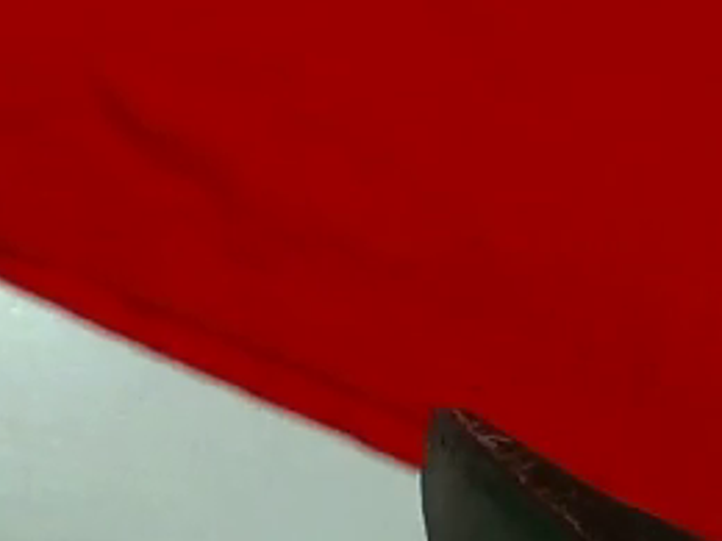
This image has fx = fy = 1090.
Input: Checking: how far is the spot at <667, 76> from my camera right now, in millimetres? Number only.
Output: 407
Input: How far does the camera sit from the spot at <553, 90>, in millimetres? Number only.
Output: 377
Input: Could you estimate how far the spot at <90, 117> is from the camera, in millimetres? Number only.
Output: 290
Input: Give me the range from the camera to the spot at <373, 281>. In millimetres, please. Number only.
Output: 335
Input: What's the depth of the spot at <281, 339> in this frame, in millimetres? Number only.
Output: 318
